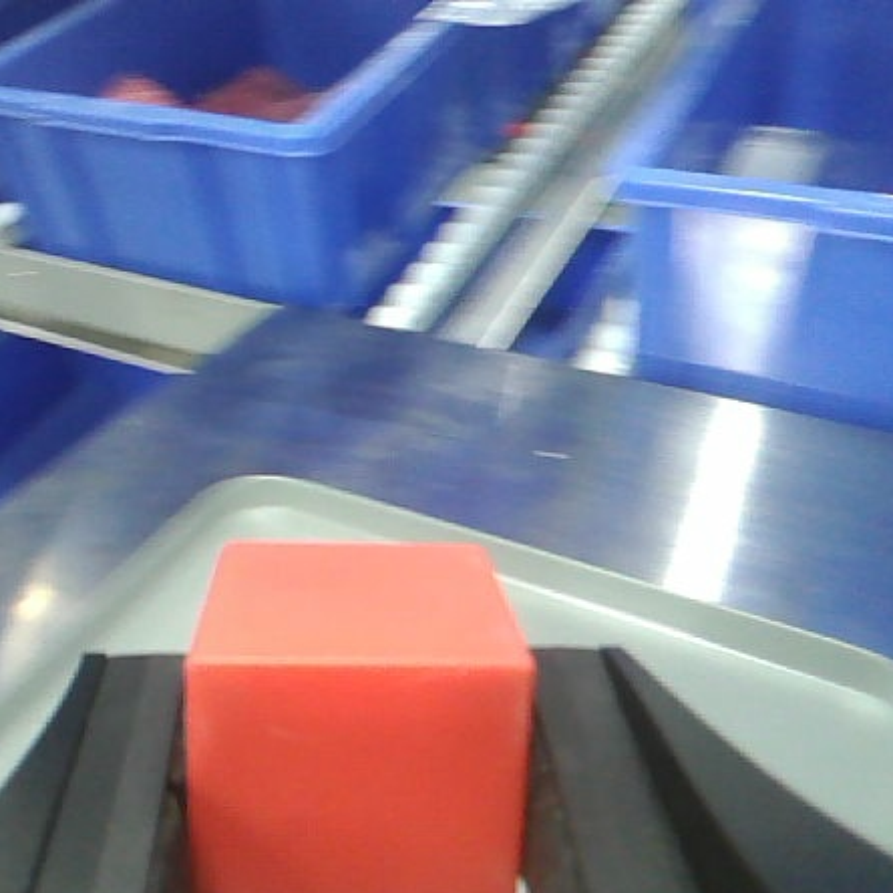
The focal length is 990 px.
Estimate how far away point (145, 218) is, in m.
0.748
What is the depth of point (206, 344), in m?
0.753
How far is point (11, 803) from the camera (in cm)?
8.7
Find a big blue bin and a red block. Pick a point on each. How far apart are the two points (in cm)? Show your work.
Big blue bin: at (304, 212), depth ≈ 64.9 cm
Red block: at (363, 672), depth ≈ 9.6 cm
Gap in the image plane ≈ 18.0 cm
Depth gap = 64.9 - 9.6 = 55.3 cm
Straight-line distance = sqrt(gap in the image plane^2 + depth gap^2) = sqrt(18.0^2 + 55.3^2) = 58.2 cm
